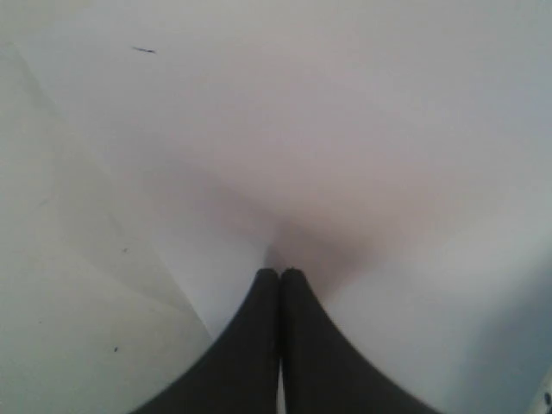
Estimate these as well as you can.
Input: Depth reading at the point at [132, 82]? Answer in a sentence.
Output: Relative to the camera, the point at [132, 82] sits at a depth of 13.7 cm.
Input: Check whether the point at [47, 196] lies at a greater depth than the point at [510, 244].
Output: nope
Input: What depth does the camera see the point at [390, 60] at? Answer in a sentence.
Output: The depth of the point at [390, 60] is 16.0 cm.
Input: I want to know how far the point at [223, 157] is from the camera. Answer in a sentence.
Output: Judging by eye, the point at [223, 157] is 13.6 cm from the camera.
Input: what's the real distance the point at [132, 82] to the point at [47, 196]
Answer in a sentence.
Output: The point at [132, 82] and the point at [47, 196] sit about 4.4 cm from each other.
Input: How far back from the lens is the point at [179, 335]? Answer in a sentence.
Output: From where the picture was taken, the point at [179, 335] is about 11.8 cm away.
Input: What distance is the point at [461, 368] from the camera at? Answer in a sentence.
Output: The range from the camera to the point at [461, 368] is 12.7 cm.
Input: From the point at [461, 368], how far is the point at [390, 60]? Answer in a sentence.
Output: The Euclidean distance from the point at [461, 368] to the point at [390, 60] measures 10.7 cm.
